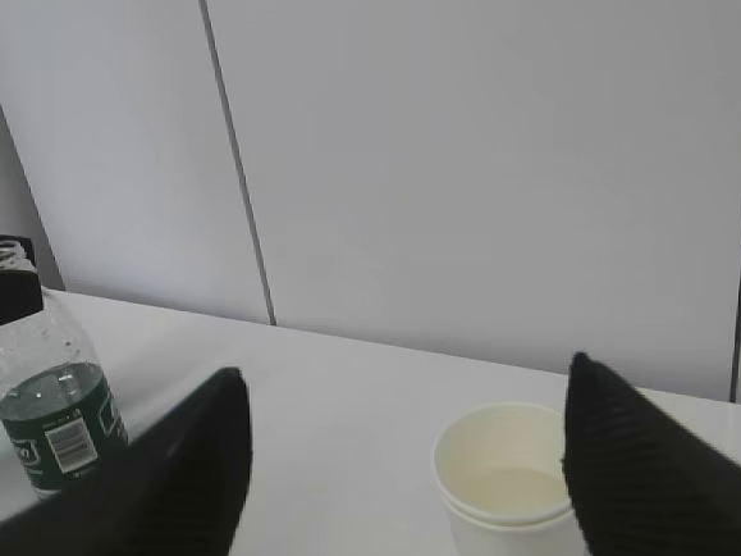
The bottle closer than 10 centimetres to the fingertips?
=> no
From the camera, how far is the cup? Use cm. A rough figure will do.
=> 32
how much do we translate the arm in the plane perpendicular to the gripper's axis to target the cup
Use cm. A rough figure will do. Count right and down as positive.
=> +5, +14
